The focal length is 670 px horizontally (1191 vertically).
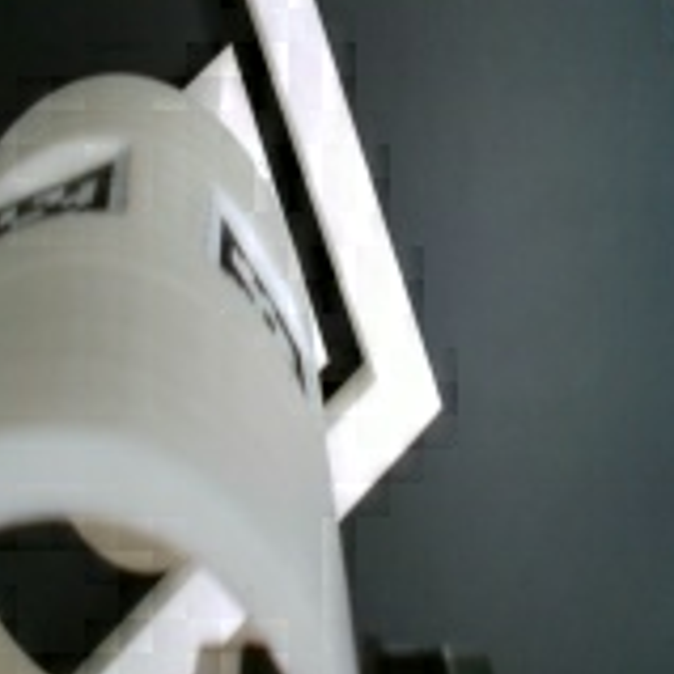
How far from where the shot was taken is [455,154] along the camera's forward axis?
298 millimetres

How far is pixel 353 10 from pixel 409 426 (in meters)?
0.103

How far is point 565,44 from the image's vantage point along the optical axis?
0.302m

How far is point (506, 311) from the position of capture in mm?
304

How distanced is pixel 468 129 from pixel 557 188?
0.141ft

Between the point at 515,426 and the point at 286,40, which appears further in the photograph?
the point at 515,426

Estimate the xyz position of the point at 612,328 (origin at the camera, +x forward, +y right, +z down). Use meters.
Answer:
(0.312, 0.124, -0.002)

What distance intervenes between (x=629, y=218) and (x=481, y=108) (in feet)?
0.241

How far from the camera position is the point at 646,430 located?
0.316 metres

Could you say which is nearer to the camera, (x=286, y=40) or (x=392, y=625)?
(x=286, y=40)

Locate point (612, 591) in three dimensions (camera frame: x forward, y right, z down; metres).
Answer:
(0.318, 0.127, 0.066)

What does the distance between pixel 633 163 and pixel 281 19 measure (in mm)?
164

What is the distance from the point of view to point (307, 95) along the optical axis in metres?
0.257

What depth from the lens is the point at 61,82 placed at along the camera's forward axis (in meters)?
0.273

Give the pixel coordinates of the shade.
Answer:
[112, 383]

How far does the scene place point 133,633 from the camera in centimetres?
26.8

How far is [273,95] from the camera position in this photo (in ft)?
0.932
